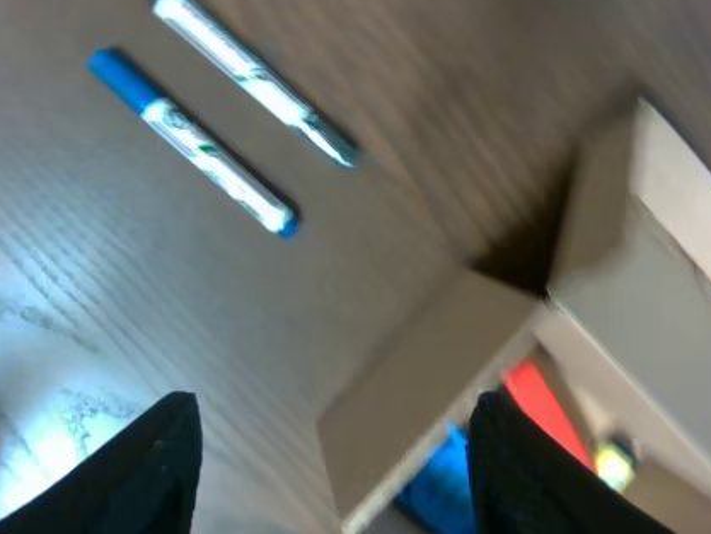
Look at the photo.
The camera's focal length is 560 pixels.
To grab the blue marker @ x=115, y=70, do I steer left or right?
Looks like left.

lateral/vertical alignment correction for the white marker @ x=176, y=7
79 mm to the left and 49 mm up in the tool frame.

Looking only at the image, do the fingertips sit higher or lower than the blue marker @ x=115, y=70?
The fingertips are lower in the image.

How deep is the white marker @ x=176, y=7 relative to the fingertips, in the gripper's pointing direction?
237 mm or so.

